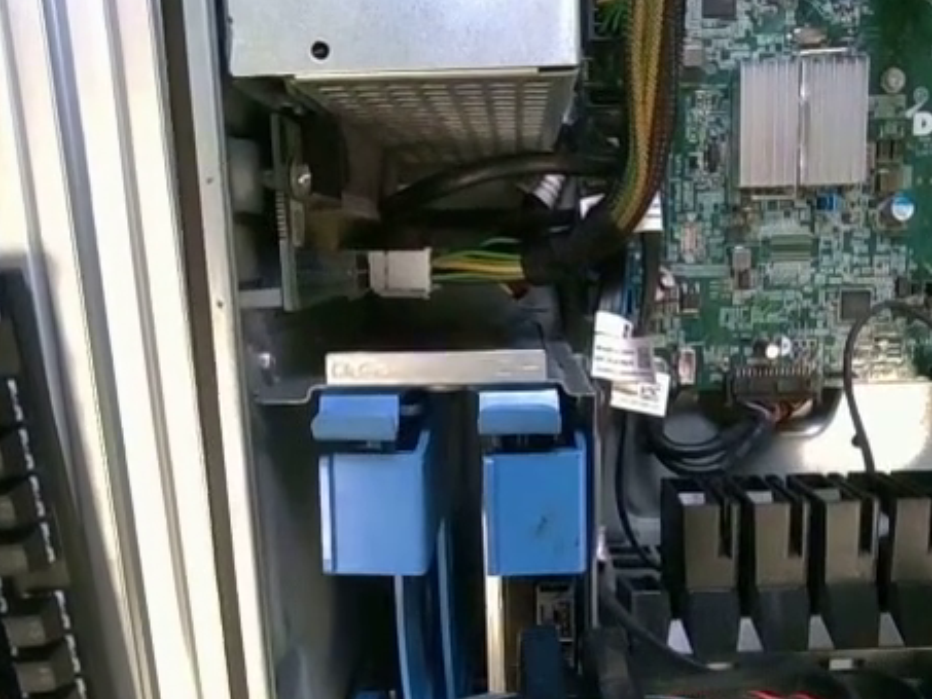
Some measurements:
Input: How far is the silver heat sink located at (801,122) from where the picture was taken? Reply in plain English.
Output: The silver heat sink located at (801,122) sits about 27.7 cm away.
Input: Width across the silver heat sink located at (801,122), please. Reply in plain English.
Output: I'd put it at 4.4 cm.
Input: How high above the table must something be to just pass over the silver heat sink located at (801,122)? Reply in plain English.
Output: It reaches 2.3 cm.
